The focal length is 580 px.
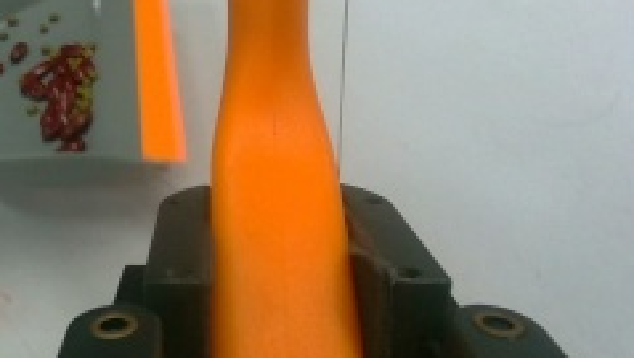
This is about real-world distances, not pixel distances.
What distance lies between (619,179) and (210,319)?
228 mm

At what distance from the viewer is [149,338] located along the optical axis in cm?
6.5

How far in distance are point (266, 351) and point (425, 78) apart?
0.248 m

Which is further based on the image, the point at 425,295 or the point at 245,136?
the point at 245,136

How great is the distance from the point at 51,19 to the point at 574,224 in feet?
0.883

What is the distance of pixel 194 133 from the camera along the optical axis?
28.5 cm

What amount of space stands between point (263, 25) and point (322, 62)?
0.213m

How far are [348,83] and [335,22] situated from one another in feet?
0.183

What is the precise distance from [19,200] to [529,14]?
28.6 centimetres

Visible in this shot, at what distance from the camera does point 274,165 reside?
3.83 inches

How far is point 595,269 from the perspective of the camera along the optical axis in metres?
0.229

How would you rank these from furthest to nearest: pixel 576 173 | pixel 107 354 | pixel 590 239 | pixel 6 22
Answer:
pixel 6 22 → pixel 576 173 → pixel 590 239 → pixel 107 354

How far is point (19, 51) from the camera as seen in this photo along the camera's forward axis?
11.16 inches

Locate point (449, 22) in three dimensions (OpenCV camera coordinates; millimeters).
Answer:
(71, -86, 339)

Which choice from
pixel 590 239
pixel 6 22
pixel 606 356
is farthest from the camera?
pixel 6 22

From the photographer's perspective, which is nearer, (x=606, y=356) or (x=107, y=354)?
(x=107, y=354)

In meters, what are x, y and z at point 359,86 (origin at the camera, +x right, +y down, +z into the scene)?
(0.020, -0.047, 0.304)

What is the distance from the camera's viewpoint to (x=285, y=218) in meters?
0.091

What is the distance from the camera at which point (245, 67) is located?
0.372 feet

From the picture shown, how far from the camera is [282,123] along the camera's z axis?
0.107 meters

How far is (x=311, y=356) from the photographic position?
7.8 centimetres

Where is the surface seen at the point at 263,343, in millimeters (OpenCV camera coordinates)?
(-7, 23, 78)

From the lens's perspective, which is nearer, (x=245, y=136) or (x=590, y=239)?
(x=245, y=136)
